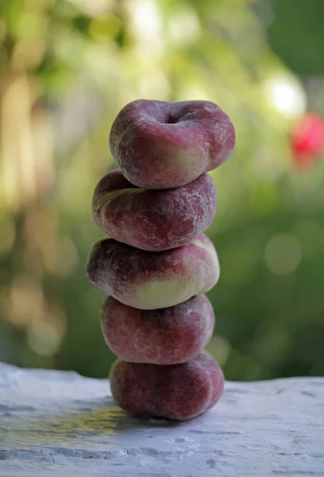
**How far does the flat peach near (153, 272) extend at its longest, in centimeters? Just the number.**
6.5

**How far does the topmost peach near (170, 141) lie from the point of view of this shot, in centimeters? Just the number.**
48.4

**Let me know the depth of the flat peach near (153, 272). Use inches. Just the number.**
19.8

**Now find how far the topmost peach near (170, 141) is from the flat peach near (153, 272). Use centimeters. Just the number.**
6.6

